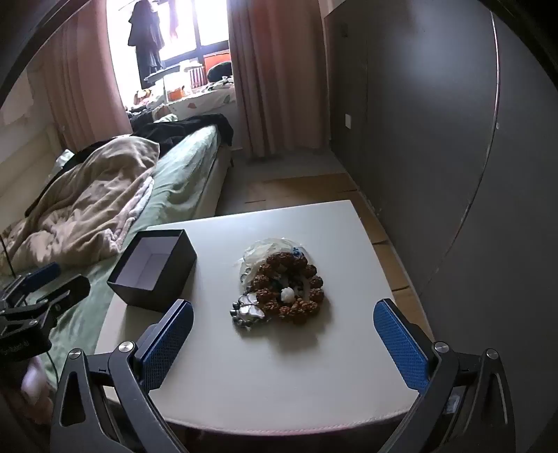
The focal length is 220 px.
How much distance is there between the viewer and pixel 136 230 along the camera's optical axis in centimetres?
43.2

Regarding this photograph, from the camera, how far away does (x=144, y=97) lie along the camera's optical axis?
170.2 cm

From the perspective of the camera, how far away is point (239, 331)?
23.9 centimetres

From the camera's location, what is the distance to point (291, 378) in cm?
19.1

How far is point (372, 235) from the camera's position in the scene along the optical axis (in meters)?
0.934

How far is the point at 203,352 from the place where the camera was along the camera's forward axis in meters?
0.218

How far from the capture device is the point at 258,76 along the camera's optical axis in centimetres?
116.0

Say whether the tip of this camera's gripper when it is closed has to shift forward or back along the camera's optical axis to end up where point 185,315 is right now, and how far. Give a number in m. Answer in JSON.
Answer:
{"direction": "back", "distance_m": 0.040}

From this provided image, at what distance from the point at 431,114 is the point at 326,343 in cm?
67.5

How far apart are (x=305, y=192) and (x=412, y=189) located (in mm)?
681

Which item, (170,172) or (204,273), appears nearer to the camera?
(204,273)

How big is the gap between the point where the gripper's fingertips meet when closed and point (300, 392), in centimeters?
13.1

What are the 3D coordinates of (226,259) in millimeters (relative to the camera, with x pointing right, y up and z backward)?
(-88, -31, -328)

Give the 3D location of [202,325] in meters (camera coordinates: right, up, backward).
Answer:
(-0.102, -0.110, -0.246)

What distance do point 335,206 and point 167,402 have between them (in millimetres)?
404

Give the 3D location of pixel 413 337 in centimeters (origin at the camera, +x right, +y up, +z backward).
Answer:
(5.3, -3.9, -6.8)

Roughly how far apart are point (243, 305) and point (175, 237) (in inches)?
6.20

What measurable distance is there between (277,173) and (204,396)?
1438 millimetres

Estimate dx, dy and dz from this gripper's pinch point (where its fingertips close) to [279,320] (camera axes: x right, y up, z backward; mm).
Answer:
(-4, -61, -115)

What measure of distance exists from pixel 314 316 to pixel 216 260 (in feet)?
0.576

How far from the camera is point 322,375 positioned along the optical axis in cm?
19.0

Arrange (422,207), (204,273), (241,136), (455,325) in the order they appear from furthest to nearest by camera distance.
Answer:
(241,136), (422,207), (455,325), (204,273)

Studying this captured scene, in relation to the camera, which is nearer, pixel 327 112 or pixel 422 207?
pixel 422 207

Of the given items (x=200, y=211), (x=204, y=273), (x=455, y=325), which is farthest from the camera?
(x=200, y=211)

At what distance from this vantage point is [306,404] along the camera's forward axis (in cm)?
16.9

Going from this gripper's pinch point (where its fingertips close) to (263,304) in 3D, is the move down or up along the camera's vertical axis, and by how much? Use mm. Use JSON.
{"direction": "down", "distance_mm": 40}
